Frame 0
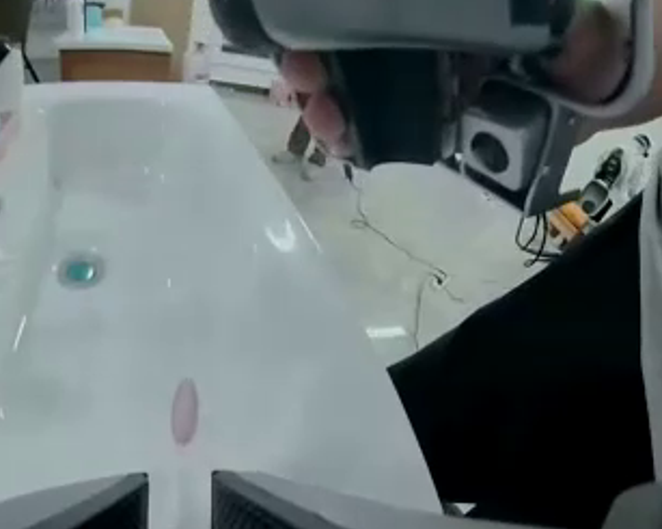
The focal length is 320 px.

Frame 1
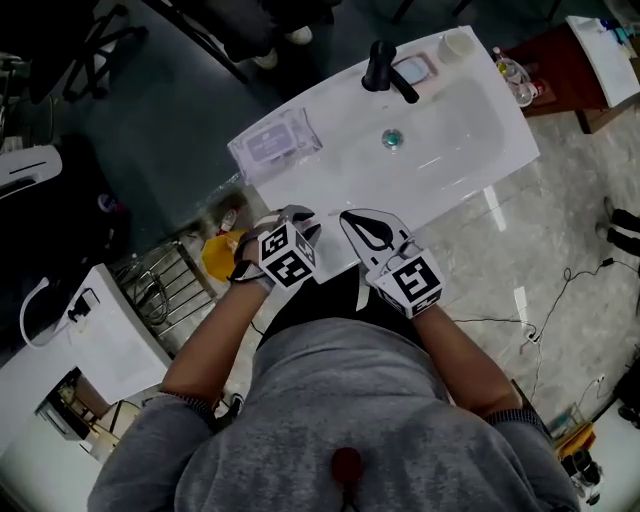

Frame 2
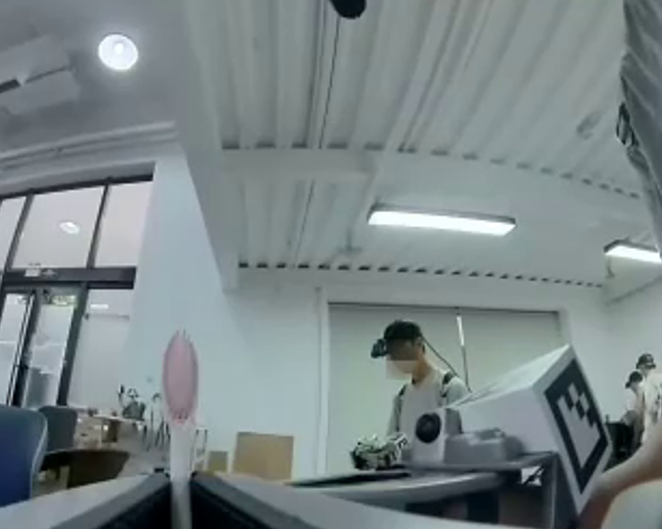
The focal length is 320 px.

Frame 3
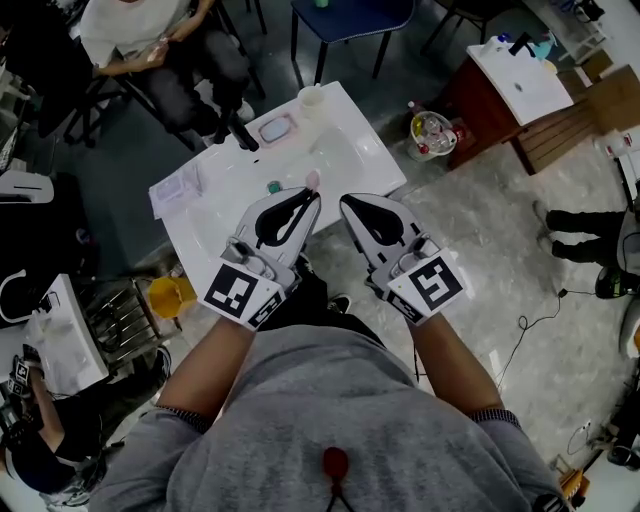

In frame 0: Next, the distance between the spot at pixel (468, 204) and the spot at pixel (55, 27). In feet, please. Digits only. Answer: 12.5
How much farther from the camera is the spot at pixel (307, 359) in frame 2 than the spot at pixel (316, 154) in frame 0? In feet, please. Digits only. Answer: 4.4
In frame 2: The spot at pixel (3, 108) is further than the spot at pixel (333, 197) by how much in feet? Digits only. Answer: 1.8
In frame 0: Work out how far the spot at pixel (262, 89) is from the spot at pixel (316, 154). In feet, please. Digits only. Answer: 4.9
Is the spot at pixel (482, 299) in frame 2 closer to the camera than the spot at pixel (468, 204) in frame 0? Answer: nope
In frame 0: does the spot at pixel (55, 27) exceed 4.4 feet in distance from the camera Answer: yep
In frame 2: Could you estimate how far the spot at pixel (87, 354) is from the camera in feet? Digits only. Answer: 10.5
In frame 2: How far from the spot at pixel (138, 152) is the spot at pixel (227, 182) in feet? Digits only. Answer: 10.7
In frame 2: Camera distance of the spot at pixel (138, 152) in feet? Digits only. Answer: 14.2
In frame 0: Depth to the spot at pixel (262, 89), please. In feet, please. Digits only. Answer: 10.5
